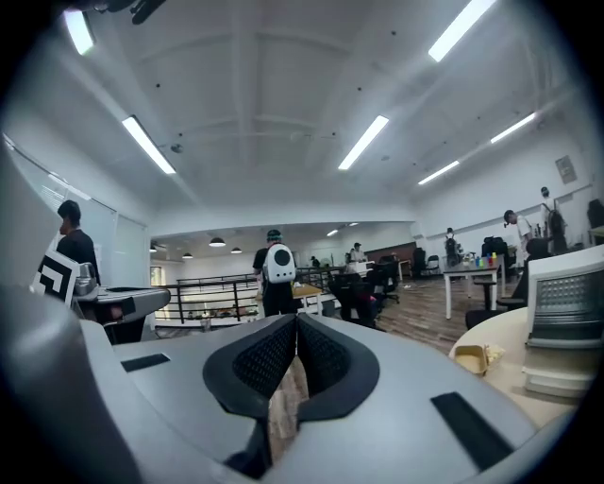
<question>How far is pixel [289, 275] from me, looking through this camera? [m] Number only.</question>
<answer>1.45</answer>
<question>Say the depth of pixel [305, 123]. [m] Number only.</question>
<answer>2.13</answer>
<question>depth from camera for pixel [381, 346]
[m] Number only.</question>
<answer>0.06</answer>
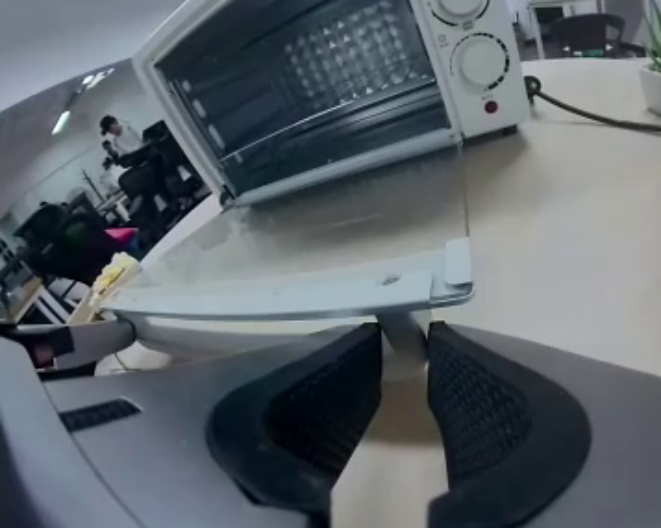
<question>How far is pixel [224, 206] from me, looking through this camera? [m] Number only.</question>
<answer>0.40</answer>
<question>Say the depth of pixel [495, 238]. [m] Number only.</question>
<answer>0.17</answer>
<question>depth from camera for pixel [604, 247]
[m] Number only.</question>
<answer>0.11</answer>
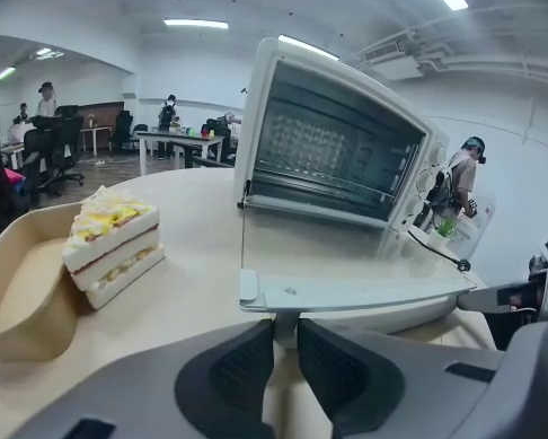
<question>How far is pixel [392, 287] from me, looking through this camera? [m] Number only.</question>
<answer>0.11</answer>
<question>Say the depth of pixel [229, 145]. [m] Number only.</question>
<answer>3.59</answer>
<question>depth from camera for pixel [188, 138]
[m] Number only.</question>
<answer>1.56</answer>
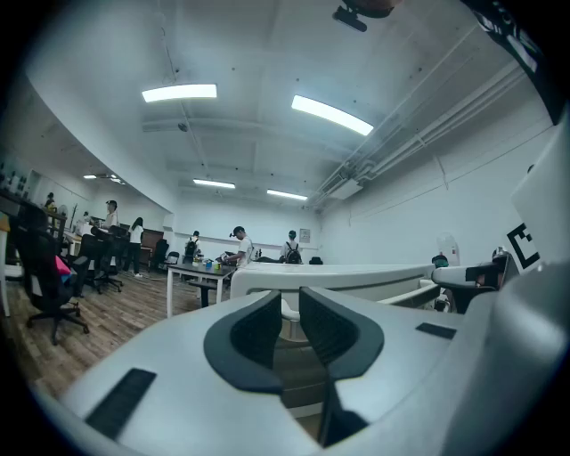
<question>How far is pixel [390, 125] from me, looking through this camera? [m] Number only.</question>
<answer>1.70</answer>
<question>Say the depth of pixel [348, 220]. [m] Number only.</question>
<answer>3.74</answer>
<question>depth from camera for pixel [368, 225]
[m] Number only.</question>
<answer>3.00</answer>
